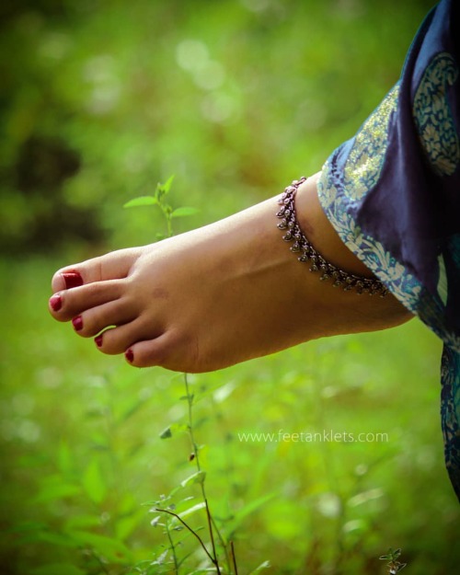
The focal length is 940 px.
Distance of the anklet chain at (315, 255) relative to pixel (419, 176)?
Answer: 105 millimetres.
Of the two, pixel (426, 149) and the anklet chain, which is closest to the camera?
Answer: Pixel (426, 149).
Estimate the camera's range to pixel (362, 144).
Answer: 508 millimetres.
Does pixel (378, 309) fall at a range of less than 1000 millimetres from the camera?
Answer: Yes.
